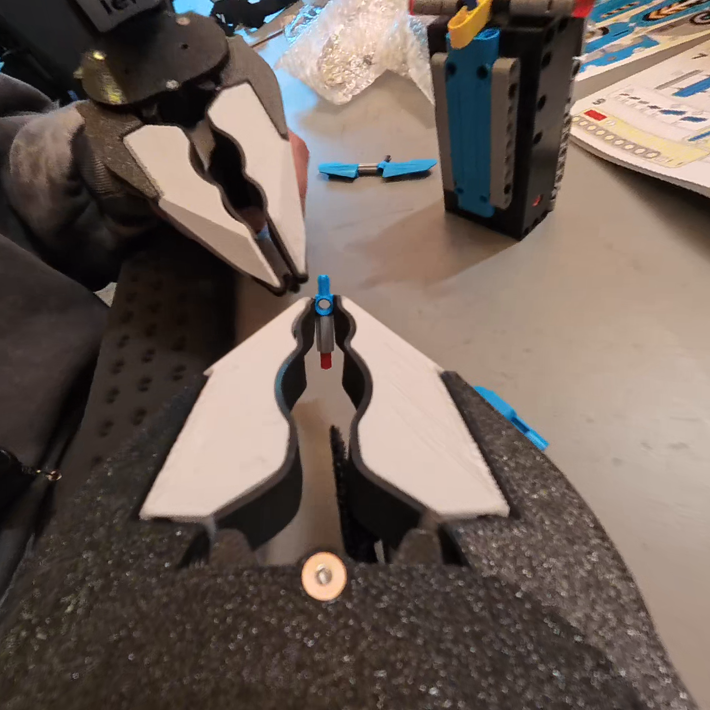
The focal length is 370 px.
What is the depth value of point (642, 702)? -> 4.9 centimetres
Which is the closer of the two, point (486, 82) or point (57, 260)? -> point (486, 82)
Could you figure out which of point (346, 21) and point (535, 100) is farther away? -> point (346, 21)
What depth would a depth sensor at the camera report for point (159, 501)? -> 6.4 centimetres
